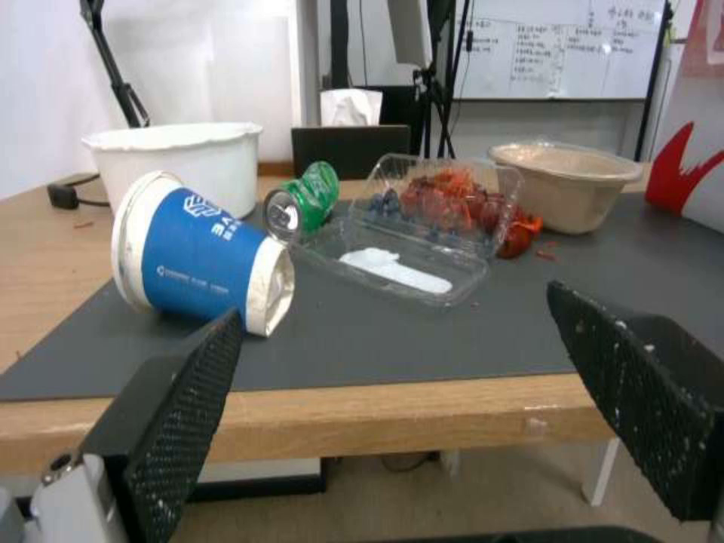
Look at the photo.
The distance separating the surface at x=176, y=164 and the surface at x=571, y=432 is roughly 433 millimetres.
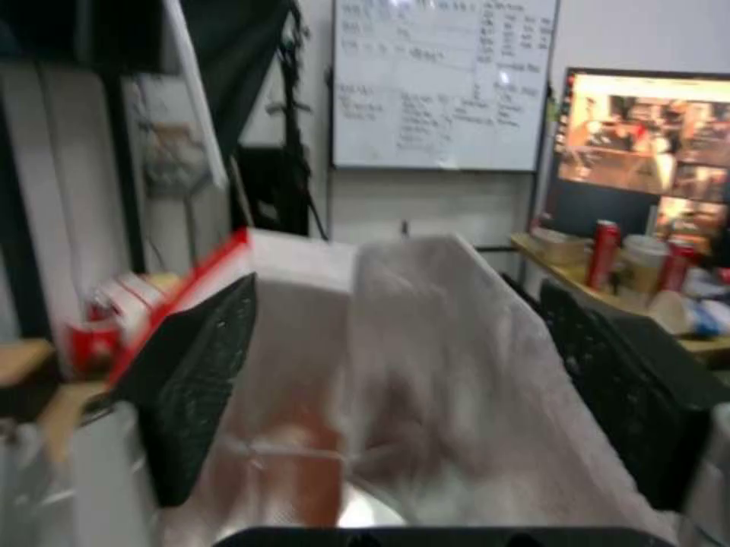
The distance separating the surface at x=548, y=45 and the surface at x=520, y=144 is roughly 495 millimetres.
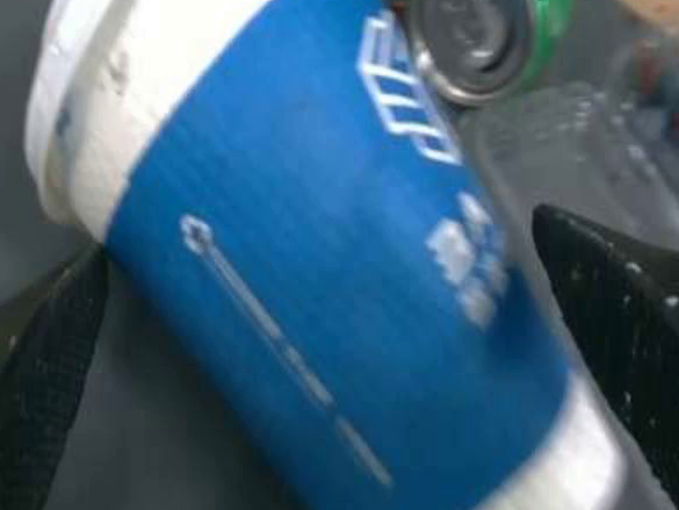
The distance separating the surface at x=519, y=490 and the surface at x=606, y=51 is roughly 285 millimetres.
